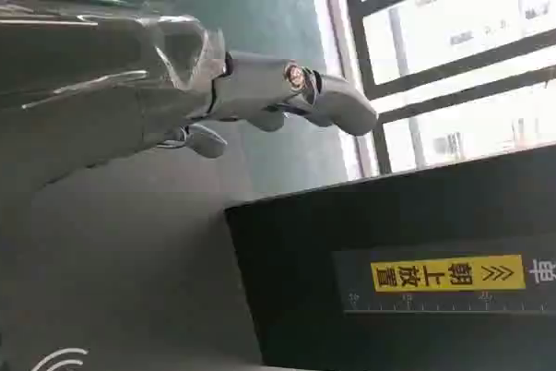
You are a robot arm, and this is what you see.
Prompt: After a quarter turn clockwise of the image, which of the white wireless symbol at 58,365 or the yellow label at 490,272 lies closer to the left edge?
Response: the white wireless symbol

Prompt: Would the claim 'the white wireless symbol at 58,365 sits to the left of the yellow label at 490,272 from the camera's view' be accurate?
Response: yes

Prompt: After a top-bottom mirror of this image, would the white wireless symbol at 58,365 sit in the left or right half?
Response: left

